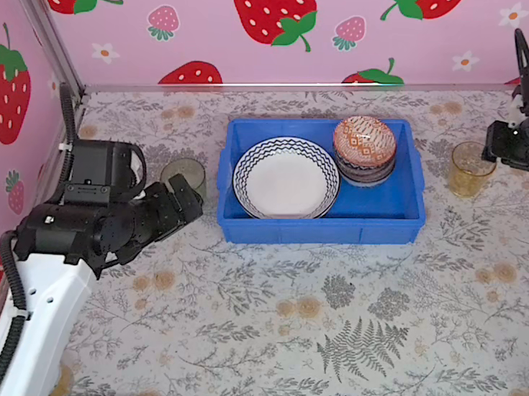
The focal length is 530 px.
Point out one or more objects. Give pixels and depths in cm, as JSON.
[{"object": "black leaf pattern pink bowl", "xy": [368, 182], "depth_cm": 99.4}]
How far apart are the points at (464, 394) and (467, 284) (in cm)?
18.7
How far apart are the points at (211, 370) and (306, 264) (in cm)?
24.0
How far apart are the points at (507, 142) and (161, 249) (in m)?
0.647
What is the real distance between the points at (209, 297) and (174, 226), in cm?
29.8
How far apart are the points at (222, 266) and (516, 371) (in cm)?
52.1
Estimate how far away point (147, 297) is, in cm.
92.2
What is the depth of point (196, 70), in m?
1.251
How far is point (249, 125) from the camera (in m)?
1.056
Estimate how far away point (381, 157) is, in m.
0.998
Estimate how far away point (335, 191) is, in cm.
100.4
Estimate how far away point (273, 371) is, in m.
0.841
